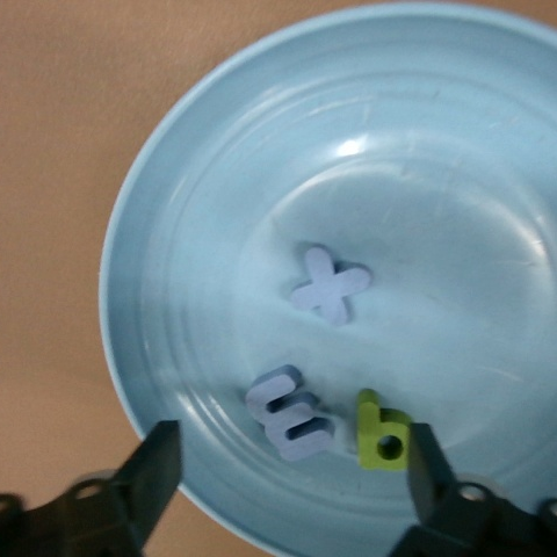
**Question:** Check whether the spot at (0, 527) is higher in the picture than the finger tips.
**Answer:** no

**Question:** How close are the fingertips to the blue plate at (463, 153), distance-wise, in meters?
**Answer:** 0.121

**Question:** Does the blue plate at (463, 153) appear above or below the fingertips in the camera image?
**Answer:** above

